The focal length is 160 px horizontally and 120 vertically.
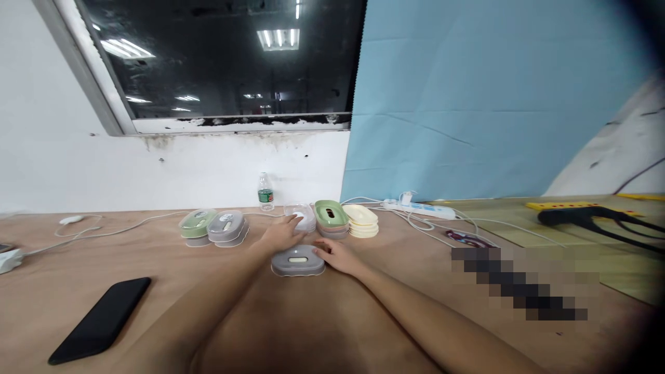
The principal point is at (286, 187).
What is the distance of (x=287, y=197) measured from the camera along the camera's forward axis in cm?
73.9

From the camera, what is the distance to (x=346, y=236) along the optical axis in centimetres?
52.6

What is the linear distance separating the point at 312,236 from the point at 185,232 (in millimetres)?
400

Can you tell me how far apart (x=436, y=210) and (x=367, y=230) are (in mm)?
375

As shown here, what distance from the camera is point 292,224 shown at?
451mm

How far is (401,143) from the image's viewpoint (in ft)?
2.107

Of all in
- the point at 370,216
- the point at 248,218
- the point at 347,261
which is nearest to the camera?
the point at 347,261

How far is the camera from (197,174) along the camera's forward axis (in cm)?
67.3

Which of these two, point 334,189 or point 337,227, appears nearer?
point 337,227

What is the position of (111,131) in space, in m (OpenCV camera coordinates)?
(-0.643, -0.271, 0.604)

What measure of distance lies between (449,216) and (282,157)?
2.298 ft

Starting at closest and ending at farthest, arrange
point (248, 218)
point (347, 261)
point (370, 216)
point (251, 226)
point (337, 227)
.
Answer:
point (347, 261) → point (337, 227) → point (370, 216) → point (251, 226) → point (248, 218)

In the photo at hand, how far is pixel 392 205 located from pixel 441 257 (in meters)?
0.310

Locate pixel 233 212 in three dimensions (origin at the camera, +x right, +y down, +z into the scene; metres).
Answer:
(-0.181, 0.109, 0.551)

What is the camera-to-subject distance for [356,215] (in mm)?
557

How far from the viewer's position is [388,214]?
2.194 ft

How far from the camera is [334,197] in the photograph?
0.755 meters

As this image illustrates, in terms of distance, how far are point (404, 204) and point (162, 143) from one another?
3.338ft

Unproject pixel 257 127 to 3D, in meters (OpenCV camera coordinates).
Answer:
(-0.112, -0.306, 0.627)

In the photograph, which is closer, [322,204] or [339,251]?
[339,251]

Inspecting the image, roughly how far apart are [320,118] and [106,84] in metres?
0.731

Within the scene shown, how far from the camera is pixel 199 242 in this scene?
52.0 centimetres

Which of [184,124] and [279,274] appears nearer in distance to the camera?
[279,274]
